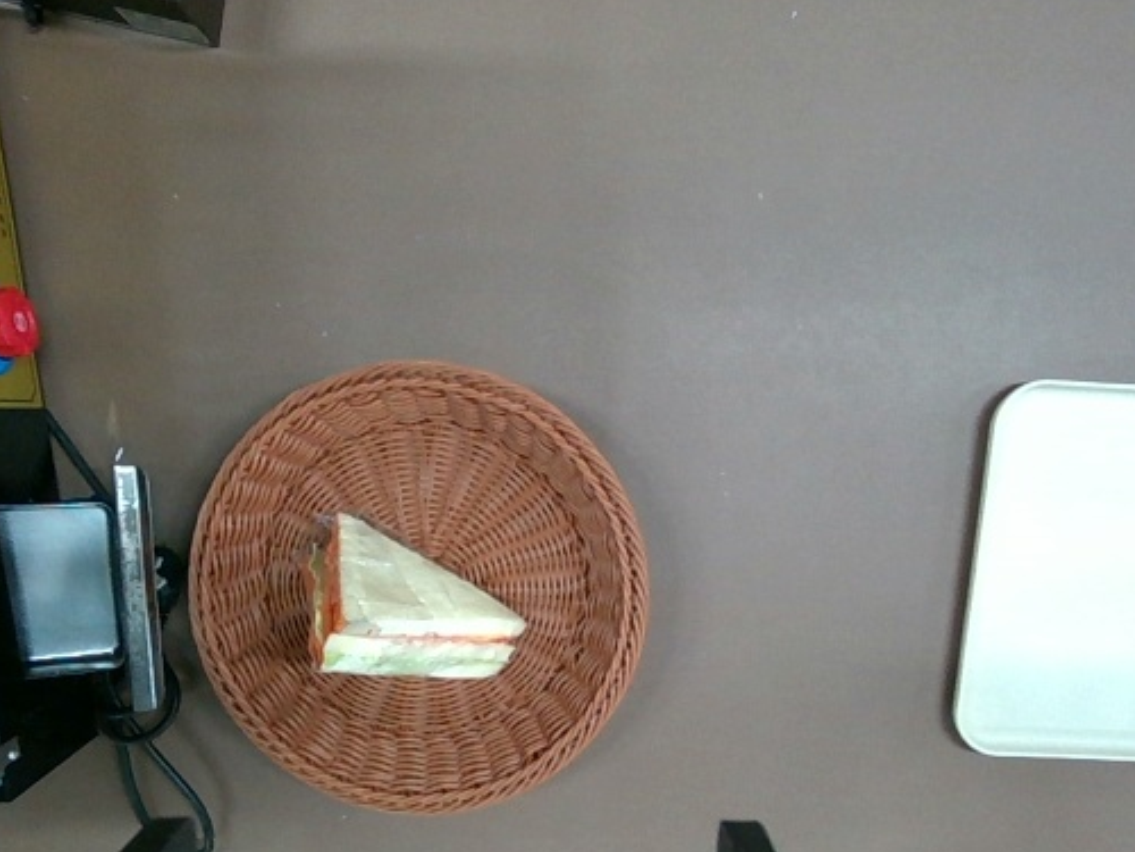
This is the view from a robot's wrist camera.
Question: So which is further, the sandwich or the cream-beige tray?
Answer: The cream-beige tray.

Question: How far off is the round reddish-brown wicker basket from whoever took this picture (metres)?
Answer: About 0.584 m.

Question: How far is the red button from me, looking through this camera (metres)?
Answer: About 0.510 m.

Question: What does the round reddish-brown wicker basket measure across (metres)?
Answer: About 0.291 m.

